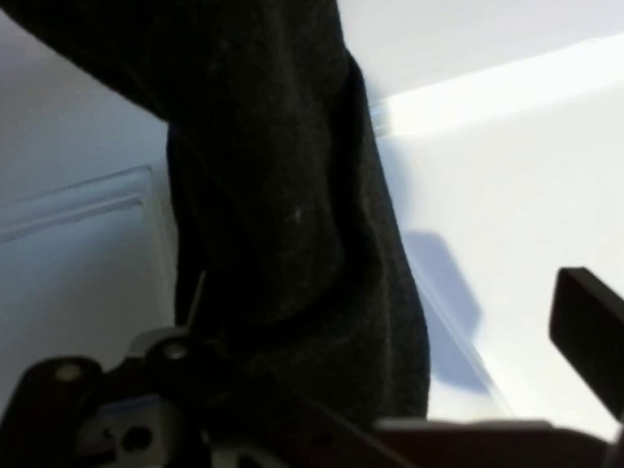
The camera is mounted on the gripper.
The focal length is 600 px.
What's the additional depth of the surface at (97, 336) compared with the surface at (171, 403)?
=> 15.4 centimetres
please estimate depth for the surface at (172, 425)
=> 11.4 centimetres
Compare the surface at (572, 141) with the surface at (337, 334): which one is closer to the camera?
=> the surface at (337, 334)
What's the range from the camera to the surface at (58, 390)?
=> 10.0 centimetres
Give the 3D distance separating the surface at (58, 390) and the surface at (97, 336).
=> 16.9 centimetres
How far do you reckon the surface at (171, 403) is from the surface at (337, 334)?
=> 5.1 centimetres
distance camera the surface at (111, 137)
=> 35.0 centimetres
